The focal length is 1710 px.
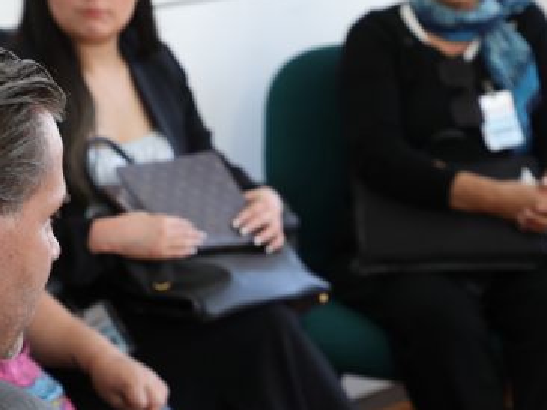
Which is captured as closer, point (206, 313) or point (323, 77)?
point (206, 313)

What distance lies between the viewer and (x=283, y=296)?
3305mm

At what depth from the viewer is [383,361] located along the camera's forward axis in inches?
148

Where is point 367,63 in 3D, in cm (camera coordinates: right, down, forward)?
(22, -33, 399)

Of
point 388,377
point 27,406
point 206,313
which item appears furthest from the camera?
point 388,377

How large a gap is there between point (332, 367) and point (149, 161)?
0.70 meters

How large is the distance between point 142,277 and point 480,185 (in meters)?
0.98

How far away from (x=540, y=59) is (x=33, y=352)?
5.31 feet

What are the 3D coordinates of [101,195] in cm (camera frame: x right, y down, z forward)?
(-33, -2, 332)

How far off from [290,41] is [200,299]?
4.89 ft

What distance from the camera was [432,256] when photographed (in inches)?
151

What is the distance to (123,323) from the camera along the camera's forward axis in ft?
10.8

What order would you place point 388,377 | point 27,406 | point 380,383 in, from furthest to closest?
point 380,383 → point 388,377 → point 27,406

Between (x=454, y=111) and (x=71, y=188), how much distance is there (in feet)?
3.55

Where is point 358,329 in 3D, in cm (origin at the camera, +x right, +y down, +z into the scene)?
(19, 28, 378)

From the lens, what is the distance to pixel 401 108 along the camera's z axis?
403 cm

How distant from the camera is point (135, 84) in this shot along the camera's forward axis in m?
3.53

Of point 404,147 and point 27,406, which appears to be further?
point 404,147

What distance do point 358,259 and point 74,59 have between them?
846mm

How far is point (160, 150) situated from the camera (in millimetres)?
3504

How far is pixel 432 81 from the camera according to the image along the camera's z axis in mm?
4024

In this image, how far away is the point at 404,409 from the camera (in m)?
4.99

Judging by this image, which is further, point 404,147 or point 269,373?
point 404,147
